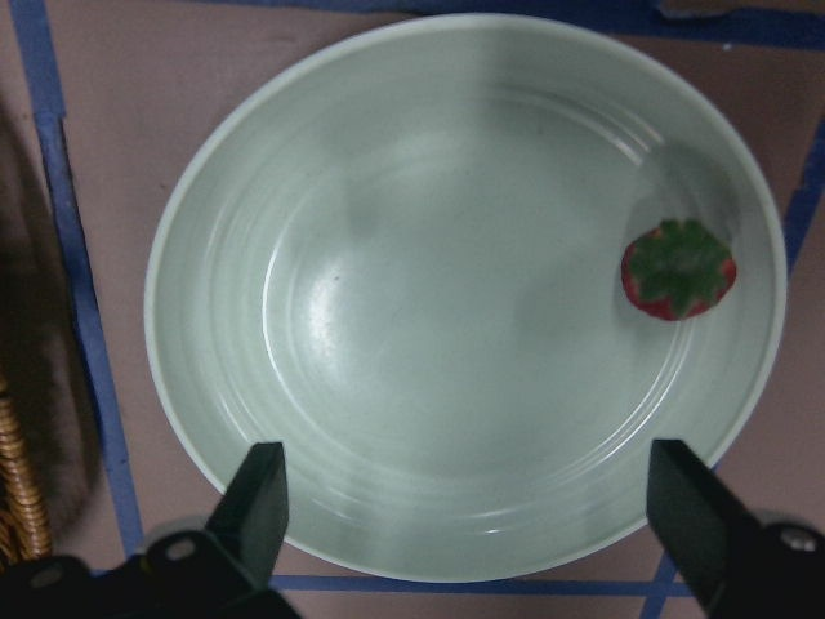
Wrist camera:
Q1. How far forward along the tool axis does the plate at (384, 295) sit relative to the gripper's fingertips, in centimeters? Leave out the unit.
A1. 4.8

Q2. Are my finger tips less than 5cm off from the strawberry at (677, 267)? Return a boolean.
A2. False

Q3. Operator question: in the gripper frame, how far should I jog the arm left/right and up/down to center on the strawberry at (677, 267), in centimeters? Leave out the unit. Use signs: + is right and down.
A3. (6.4, -4.5)

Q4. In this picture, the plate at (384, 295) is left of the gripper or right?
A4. left

